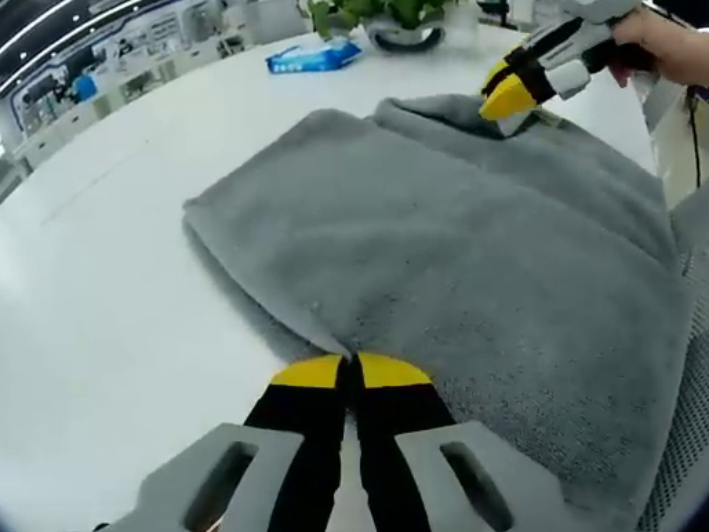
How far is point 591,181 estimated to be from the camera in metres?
0.18

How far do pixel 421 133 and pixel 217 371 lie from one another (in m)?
0.24

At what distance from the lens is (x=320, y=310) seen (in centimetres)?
13.6

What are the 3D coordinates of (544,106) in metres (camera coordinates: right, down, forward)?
(0.271, -0.212, 0.301)

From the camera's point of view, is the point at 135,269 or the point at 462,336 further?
the point at 135,269

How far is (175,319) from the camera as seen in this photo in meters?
0.15

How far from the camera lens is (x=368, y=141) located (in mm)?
223

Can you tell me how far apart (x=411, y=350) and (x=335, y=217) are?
0.09 m

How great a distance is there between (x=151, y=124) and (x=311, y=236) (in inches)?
18.92

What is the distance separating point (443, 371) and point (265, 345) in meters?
0.09

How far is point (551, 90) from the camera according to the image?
149 mm

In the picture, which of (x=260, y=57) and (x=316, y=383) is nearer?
(x=316, y=383)

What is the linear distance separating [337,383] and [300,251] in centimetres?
8.3

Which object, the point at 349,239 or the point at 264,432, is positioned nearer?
the point at 264,432

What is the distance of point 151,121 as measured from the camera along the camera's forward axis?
41.0 cm

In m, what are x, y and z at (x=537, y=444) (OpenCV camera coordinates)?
(0.077, 0.079, 0.089)

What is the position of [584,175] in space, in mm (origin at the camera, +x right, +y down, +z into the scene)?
(194, -68, 181)

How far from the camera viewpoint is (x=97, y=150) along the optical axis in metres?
0.38

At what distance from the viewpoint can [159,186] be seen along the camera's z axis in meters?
0.24

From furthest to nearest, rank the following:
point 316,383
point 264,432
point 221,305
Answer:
point 221,305 → point 316,383 → point 264,432

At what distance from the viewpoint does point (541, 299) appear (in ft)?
0.42

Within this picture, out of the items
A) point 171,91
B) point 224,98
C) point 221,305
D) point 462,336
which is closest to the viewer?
point 462,336

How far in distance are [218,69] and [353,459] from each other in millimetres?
894
